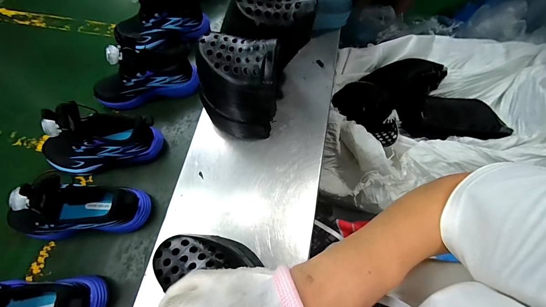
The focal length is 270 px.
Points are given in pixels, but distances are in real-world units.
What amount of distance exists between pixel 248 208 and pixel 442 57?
0.797 m

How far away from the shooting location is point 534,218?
176 mm

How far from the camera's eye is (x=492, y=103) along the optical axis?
80.2cm

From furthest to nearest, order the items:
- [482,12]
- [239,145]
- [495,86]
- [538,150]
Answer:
[482,12]
[495,86]
[538,150]
[239,145]

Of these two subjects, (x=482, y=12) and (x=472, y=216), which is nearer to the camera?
(x=472, y=216)

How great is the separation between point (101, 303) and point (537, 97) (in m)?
1.013

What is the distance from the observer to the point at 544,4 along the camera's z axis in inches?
43.28

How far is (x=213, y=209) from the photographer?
0.442 m

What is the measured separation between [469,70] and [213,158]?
0.773 m

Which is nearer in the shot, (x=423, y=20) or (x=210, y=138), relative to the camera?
(x=210, y=138)

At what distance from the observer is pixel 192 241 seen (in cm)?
33.0

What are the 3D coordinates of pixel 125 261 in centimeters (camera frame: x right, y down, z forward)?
(-23.6, 17.2, 43.1)

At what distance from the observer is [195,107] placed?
55.0 centimetres

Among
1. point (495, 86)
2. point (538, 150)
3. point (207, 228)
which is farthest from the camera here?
point (495, 86)

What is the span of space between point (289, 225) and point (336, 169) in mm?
371

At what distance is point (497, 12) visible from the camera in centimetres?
122.2

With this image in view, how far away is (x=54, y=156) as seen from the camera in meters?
0.465

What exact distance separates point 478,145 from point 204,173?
658mm

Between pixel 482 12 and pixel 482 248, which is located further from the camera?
pixel 482 12

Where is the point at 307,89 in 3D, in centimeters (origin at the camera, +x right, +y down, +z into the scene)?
(6.9, -12.6, 53.7)

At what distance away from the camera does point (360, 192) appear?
25.82 inches

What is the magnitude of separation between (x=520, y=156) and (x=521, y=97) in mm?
226

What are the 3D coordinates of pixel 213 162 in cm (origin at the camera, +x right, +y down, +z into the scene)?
(-10.5, 1.6, 47.4)
